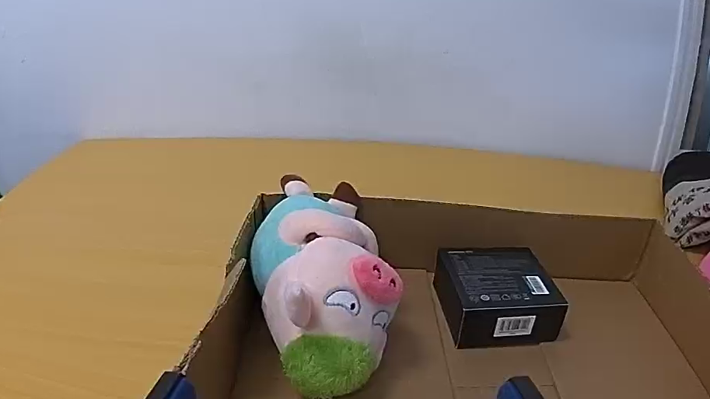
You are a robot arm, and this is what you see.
What distance is there between the plush pig at [330, 294] and the small black box at [498, 298]?
A) 304 millimeters B) 156 millimeters C) 41 millimeters D) 80 millimeters
B
The small black box at [498, 298] or the plush pig at [330, 294]: which one is nearer the camera?
A) the small black box B) the plush pig
B
How far does the cardboard box at [654, 368] lie from the point of view of this shot?
A) 171 millimeters B) 368 millimeters C) 79 millimeters D) 793 millimeters
B
